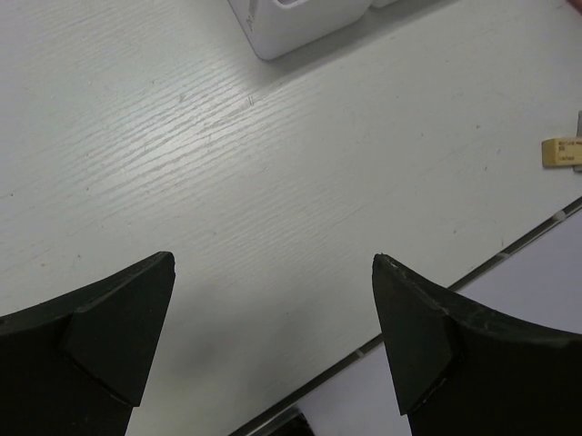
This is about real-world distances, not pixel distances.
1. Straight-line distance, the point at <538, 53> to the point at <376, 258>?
Between the point at <538, 53> and the point at <376, 258>, the distance is 28.9cm.
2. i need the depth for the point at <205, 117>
The depth of the point at <205, 117> is 25.1cm.
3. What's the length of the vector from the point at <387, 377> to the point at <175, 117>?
In the real scene, the point at <387, 377> and the point at <175, 117> are separated by 25.2cm, point to point.
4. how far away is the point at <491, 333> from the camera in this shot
The z-distance from the camera to the point at <491, 333> is 6.6cm.
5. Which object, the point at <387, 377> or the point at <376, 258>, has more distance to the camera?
Comparing how far the point at <387, 377> and the point at <376, 258> are from the camera, the farther is the point at <387, 377>.
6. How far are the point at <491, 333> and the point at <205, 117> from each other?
The point at <491, 333> and the point at <205, 117> are 22.8cm apart.
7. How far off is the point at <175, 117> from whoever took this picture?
The distance from the camera to the point at <175, 117> comes out to 24.7cm.
